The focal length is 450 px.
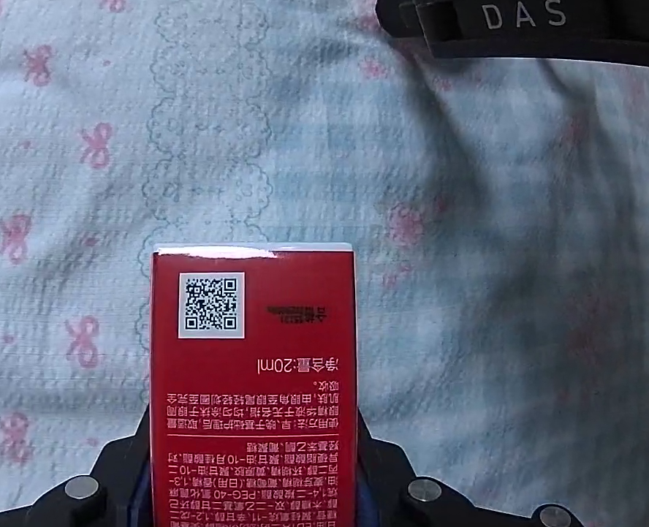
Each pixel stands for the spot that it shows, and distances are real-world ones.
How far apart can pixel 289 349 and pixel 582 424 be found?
15.0 centimetres

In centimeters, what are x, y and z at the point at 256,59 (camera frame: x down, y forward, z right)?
(-6.9, 14.0, -2.1)

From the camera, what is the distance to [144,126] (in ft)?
0.411

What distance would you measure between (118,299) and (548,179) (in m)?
0.167

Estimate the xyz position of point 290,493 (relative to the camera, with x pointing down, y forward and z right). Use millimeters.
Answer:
(43, 77, -5)

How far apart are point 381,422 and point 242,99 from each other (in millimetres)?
110

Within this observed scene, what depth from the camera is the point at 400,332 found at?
0.139 meters

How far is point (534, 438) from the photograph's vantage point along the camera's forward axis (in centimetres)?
14.9

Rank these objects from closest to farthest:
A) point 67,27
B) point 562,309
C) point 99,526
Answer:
1. point 99,526
2. point 67,27
3. point 562,309

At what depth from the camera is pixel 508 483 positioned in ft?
0.470

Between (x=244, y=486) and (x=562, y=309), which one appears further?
(x=562, y=309)

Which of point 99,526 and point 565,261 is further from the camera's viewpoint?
point 565,261

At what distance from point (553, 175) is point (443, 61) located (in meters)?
0.065

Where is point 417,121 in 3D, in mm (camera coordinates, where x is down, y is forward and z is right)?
(-51, 155, 35)

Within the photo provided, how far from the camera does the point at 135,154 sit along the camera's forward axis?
124mm

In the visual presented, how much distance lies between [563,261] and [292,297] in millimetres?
132

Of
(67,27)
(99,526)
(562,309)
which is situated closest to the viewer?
(99,526)

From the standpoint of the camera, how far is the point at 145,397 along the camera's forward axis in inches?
4.51

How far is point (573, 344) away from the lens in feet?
0.528

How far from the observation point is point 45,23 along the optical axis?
4.60 inches

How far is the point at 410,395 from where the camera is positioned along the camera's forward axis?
0.446 ft

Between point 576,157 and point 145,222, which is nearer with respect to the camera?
point 145,222

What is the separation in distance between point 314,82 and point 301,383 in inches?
4.15
